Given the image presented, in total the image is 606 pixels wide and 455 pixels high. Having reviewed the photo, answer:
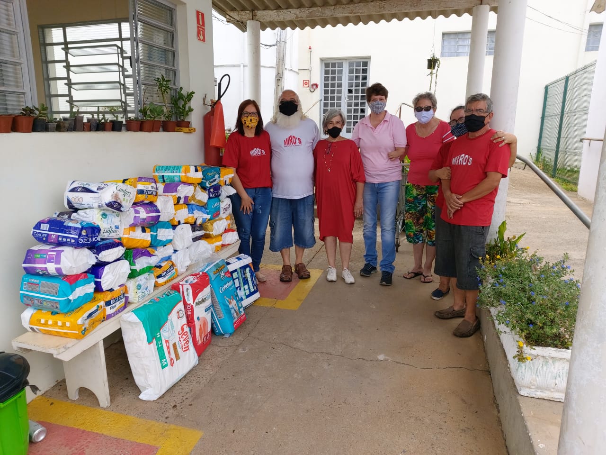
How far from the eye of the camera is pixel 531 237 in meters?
5.69

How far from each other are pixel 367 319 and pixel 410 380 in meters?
0.86

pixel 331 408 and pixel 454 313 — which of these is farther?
pixel 454 313

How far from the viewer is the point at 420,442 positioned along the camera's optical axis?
2.14 metres

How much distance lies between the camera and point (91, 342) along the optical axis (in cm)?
224

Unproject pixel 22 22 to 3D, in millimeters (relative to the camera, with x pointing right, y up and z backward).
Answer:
(-1732, 1264, -2564)

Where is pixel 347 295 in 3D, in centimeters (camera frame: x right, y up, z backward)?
(42, -65, -395)

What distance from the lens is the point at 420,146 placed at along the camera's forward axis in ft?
12.4

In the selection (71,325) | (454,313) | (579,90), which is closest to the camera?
(71,325)

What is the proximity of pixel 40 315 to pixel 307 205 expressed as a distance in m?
2.43

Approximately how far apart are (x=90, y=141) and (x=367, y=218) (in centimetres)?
250

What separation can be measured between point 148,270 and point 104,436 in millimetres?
962

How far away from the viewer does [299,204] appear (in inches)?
158

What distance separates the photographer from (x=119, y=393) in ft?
8.32

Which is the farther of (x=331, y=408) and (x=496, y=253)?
(x=496, y=253)

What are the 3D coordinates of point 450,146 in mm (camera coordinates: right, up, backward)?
(1112, 609, -3133)

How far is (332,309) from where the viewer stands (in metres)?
3.66

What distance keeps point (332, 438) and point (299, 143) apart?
252 centimetres

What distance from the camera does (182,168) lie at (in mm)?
3115

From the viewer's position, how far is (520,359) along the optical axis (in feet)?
6.79

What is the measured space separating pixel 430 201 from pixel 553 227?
3.60 metres

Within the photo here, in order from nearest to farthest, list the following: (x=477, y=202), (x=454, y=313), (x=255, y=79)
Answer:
(x=477, y=202)
(x=454, y=313)
(x=255, y=79)

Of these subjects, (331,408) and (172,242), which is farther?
(172,242)
